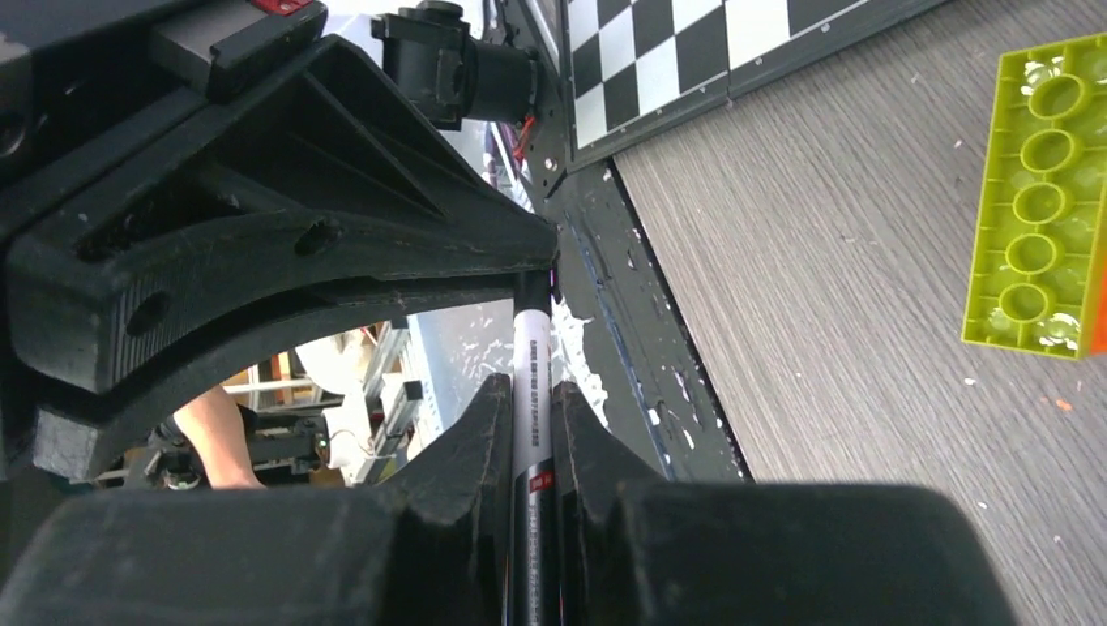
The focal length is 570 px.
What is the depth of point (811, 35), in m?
0.252
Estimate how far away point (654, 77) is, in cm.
34.0
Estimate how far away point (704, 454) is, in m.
0.352
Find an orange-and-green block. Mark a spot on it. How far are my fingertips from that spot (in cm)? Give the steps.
Where the fingertips would meet: pixel (535, 388), depth ~ 14.9 cm
Orange-and-green block: pixel (1035, 309), depth ~ 18.1 cm
Forward = object depth - fingertip depth = 18.1 - 14.9 = 3.2 cm
Right of the fingertips ~ 16.2 cm
Down from the fingertips ~ -2.1 cm
Total distance = sqrt(forward**2 + right**2 + down**2) = sqrt(3.2**2 + 16.2**2 + (-2.1)**2) = 16.6 cm
